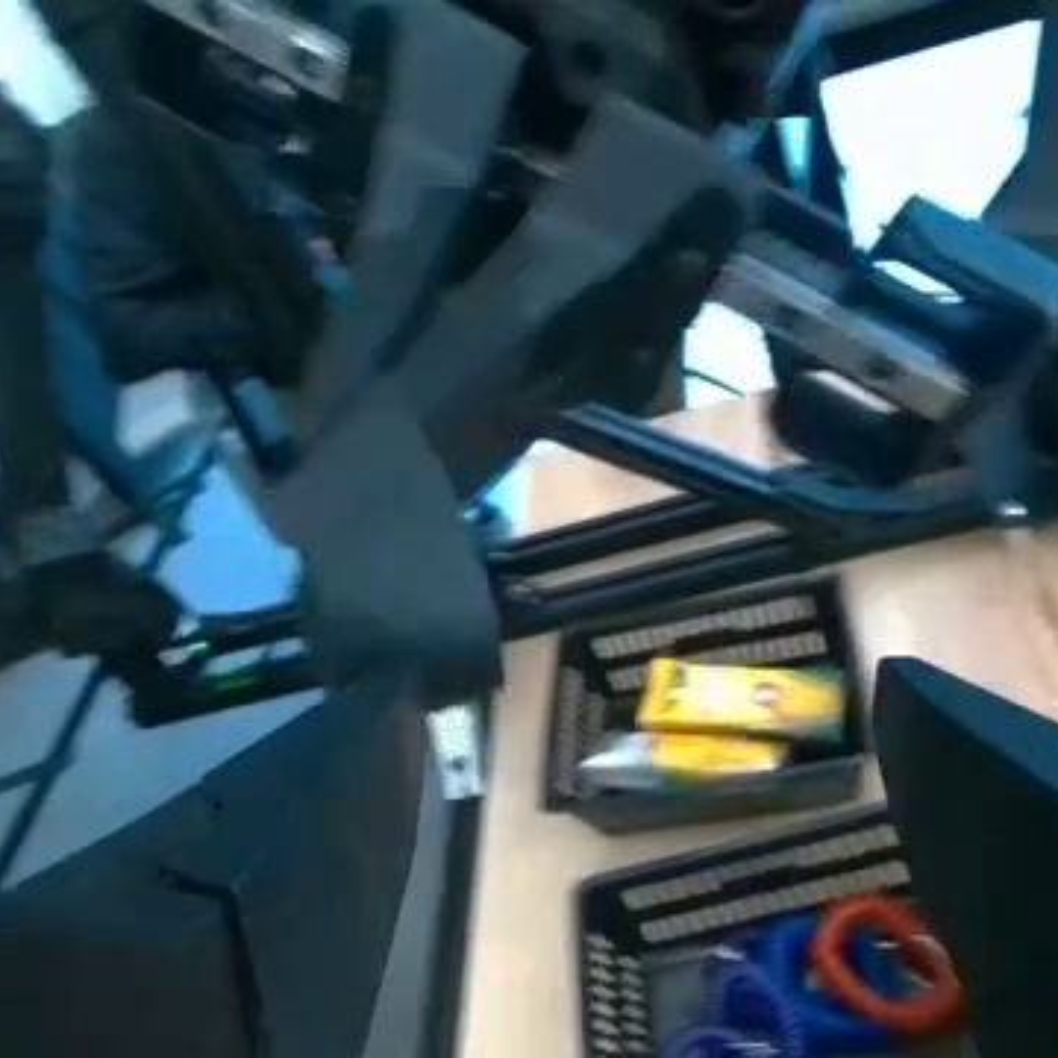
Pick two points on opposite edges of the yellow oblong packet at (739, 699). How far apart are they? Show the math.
Real span ≈ 10.1 cm
Opposite edges: (643, 693), (846, 707)
Apparent span = √((846 - 643)² + (707 - 693)²) = 203 px
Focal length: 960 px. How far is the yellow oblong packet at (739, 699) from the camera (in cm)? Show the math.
Distance from the camera = focal length × real span / apparent span = 960 × 10.1 / 203 = 47.8 cm
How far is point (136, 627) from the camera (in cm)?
62.3
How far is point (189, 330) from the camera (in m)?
1.328
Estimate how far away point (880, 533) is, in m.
0.543
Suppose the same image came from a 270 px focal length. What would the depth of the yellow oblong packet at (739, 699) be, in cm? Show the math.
Distance from the camera = focal length × real span / apparent span = 270 × 10.1 / 203 = 13.4 cm
